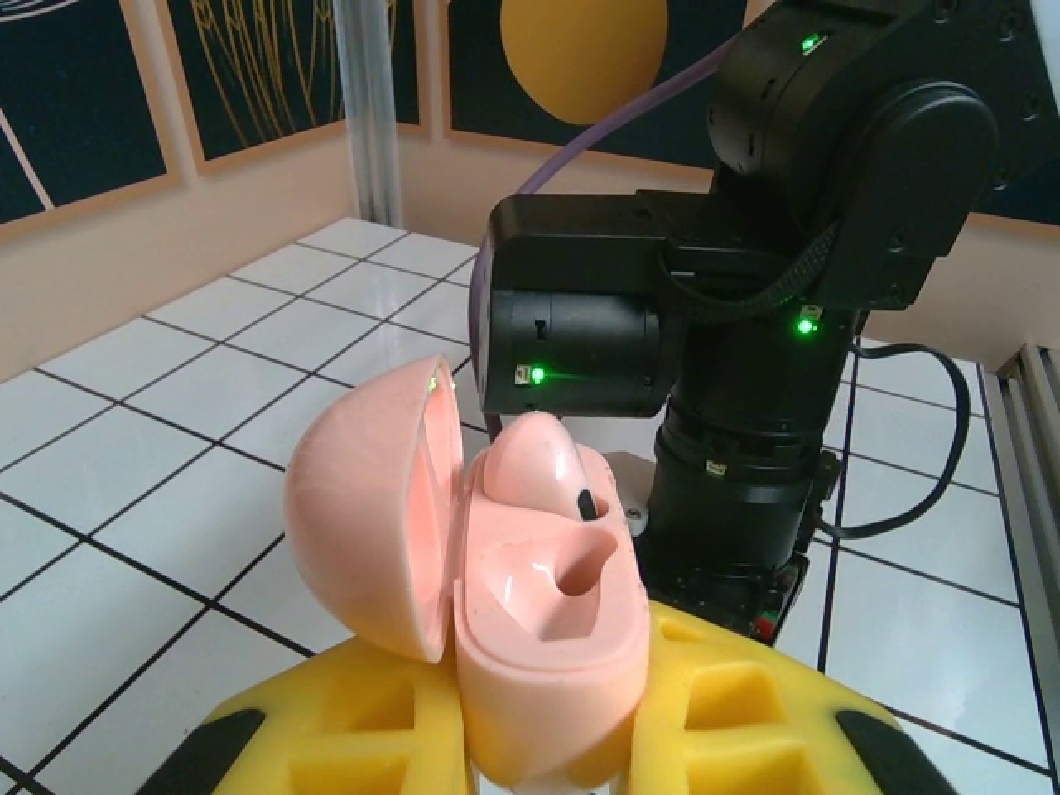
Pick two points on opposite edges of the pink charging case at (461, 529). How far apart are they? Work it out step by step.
True size ≈ 4.4 cm
Endpoints: (340, 401), (633, 710)
Apparent size = √((633 - 340)² + (710 - 401)²) = 426 px
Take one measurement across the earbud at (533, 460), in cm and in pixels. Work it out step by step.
True size ≈ 1.2 cm
Endpoints: (489, 451), (583, 471)
Apparent size = √((583 - 489)² + (471 - 451)²) = 96 px
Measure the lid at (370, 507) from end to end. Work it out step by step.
True size ≈ 3.0 cm
Endpoints: (359, 635), (383, 374)
Apparent size = √((383 - 359)² + (635 - 374)²) = 262 px
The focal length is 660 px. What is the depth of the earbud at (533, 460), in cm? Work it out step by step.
Distance = focal length · true size / apparent size = 660 · 1.2 / 96 = 8.2 cm
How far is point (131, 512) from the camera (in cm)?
39.8
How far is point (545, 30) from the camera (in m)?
0.663
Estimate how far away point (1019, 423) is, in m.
0.523
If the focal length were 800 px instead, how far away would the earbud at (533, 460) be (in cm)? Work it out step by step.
Distance = focal length · true size / apparent size = 800 · 1.2 / 96 = 10.0 cm
